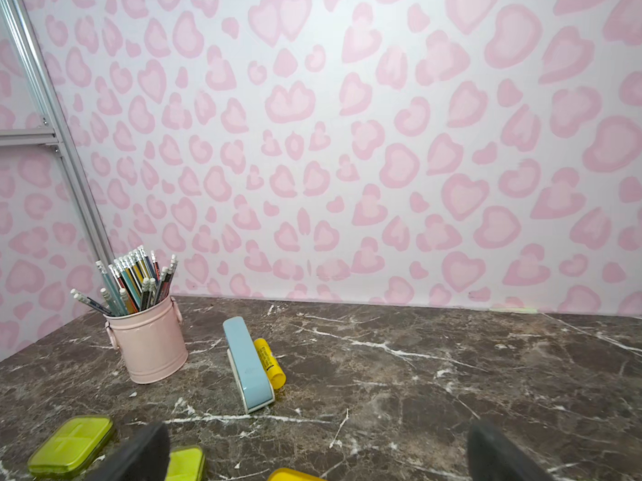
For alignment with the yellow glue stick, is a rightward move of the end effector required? No.
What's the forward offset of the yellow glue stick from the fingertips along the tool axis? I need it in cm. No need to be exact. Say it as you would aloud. Twenty-six centimetres.
